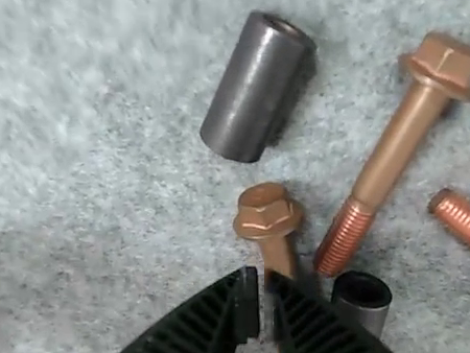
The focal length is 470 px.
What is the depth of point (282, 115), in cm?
12.8
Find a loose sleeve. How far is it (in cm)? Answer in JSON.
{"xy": [258, 86], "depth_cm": 11.3}
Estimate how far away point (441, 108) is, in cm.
11.5
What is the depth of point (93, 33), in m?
0.122
